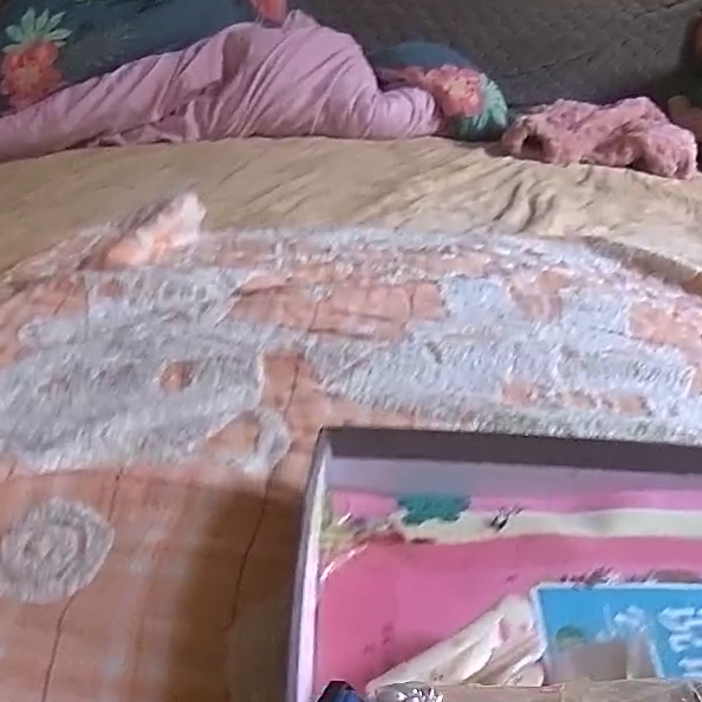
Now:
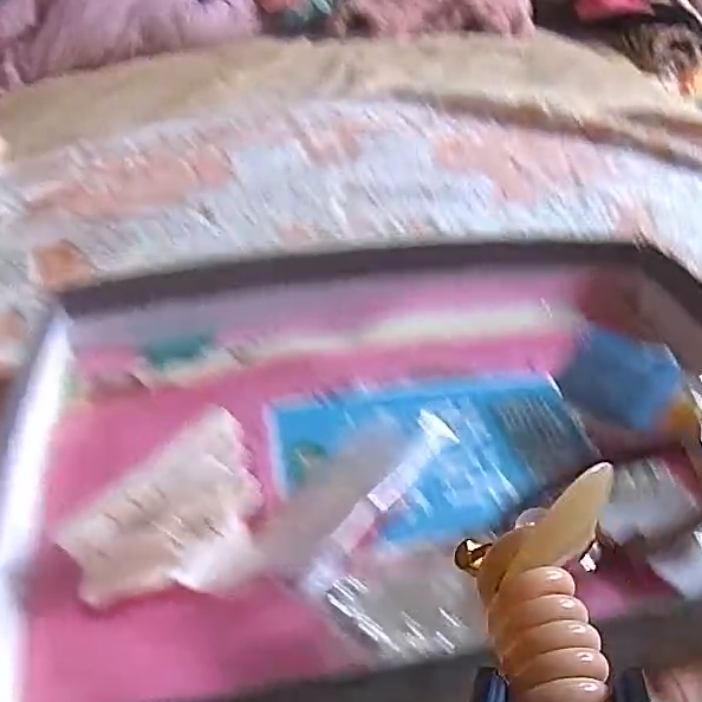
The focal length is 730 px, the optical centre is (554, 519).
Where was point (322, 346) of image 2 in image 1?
[566, 528]
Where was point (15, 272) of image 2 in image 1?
[242, 370]
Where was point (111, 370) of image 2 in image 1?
[373, 515]
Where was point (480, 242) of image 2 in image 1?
[700, 444]
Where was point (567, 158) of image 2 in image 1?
out of view
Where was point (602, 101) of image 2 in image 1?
out of view
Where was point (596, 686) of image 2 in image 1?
out of view
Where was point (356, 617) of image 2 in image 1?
out of view
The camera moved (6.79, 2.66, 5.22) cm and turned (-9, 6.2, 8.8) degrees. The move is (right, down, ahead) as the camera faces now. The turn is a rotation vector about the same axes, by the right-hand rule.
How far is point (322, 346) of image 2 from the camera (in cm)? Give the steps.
In image 1: (566, 528)
Lens distortion: too large to triangulate
Depth by eye ≈ 30.8 cm
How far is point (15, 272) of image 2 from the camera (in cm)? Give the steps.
In image 1: (242, 370)
Lens distortion: too large to triangulate
Depth by eye ≈ 34.3 cm
